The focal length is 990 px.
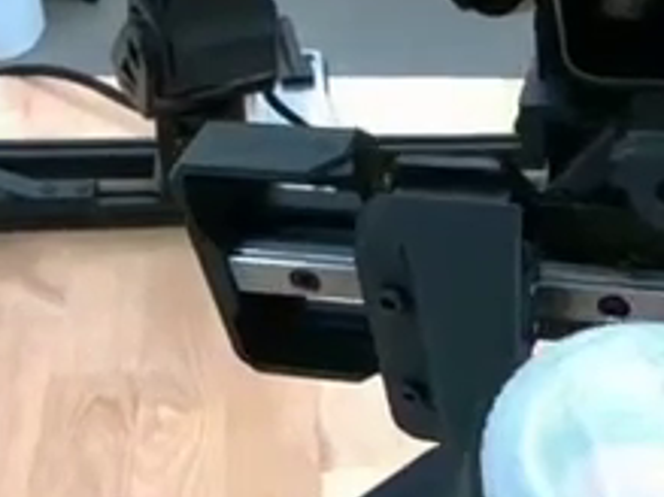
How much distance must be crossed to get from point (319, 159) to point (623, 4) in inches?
2.36

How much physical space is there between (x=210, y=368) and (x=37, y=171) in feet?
0.664

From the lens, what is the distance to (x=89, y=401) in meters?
0.561

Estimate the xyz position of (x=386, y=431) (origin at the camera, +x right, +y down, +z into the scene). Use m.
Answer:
(0.031, 0.100, 0.537)

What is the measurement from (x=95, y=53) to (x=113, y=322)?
203.0 cm

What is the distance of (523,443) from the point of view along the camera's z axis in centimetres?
9.2

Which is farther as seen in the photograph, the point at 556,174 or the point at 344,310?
the point at 344,310

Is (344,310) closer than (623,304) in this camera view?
No

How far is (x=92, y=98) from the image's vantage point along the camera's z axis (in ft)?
2.570

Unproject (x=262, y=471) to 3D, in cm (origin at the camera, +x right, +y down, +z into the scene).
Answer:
(-3.3, 11.5, 52.1)

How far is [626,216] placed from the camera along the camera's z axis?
170 millimetres

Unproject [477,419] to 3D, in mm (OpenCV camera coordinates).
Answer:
(23, 27, 155)

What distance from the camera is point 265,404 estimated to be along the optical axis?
1.823ft

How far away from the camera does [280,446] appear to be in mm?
532

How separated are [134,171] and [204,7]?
0.157 m

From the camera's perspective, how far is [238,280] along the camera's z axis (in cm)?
20.4

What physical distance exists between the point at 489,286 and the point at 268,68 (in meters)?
0.476

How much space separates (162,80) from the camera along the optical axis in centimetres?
59.9

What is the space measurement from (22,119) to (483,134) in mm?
325

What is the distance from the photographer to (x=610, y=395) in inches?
3.63
